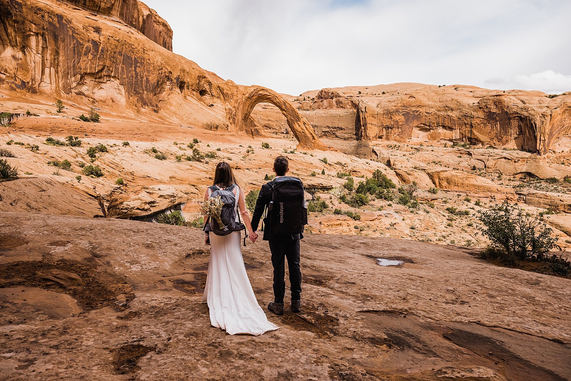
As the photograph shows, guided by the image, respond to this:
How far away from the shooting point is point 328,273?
6019mm

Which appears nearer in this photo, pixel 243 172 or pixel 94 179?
pixel 94 179

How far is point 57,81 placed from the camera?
25.2 meters

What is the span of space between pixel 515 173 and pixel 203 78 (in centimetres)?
4105

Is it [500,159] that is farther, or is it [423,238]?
[500,159]

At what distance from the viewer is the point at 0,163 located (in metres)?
10.5

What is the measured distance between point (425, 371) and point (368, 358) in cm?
48

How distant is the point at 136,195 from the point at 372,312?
40.6 feet

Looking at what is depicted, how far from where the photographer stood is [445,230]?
60.4 ft

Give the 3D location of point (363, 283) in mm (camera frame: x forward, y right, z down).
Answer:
(5422, 1346, 1615)

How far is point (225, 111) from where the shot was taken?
38.8m

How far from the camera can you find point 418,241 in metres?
11.1

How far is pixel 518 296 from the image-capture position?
5166mm

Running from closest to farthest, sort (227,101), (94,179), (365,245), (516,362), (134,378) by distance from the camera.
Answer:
(134,378) → (516,362) → (365,245) → (94,179) → (227,101)

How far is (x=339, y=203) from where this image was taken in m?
20.1

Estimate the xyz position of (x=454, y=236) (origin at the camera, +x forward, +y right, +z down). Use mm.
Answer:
(17508, 9427, 2548)

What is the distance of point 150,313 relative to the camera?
3.57 metres

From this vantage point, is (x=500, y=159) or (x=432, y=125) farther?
(x=432, y=125)

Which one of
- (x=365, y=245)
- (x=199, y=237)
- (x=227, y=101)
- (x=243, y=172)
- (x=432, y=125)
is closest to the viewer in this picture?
(x=199, y=237)

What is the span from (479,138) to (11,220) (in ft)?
181

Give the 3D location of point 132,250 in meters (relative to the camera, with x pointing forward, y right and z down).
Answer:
(5.83, -2.89, 1.14)

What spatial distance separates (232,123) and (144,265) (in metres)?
34.3

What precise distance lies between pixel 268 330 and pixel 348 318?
1153mm
